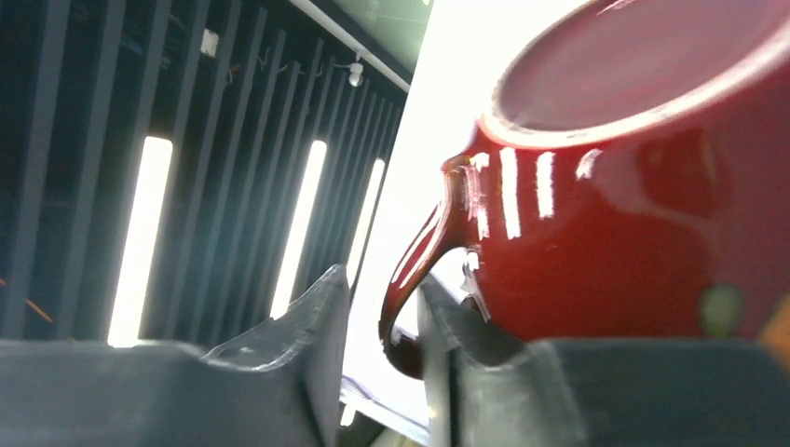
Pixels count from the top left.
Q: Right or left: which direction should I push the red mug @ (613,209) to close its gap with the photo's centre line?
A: left
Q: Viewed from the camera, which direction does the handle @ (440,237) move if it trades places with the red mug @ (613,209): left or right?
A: right
